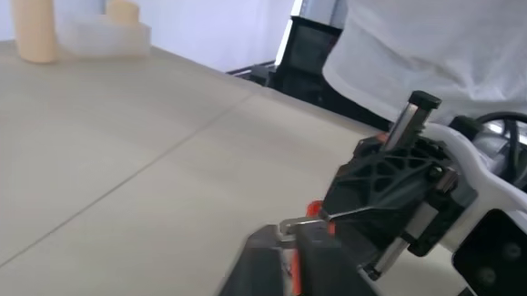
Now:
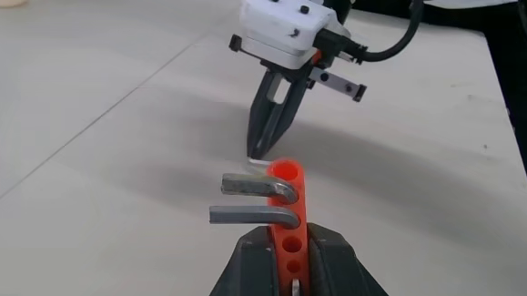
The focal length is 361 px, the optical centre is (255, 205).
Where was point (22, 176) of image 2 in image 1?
[20, 229]
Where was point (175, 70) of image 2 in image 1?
[173, 147]
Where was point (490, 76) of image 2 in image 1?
hidden
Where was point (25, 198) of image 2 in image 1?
[21, 251]
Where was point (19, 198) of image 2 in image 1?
[15, 250]
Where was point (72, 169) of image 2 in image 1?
[69, 229]
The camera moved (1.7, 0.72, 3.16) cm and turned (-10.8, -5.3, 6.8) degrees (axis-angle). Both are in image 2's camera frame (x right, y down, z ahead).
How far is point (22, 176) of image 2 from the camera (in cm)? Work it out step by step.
Match in image 1: (20, 229)
Lens distortion: small
Corrected for the turn = (20, 229) rotated by (10.8, 5.3, -6.8) degrees = (66, 186)
Parallax in x = 66 - 22 = 44 px
Pixels from centre = 66 - 255 = -189 px
Depth = (focal length · move right - pixels from centre · move ahead) / parallax = (361 · 1.7 - (-189) · 3.16) / 44 = (613.7 - (-597.24)) / 44 = 1210.94 / 44 = 27.5 cm
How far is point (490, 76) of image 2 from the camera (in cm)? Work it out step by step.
Match in image 1: hidden, so can't triangulate
Depth ≈ 49.1 cm
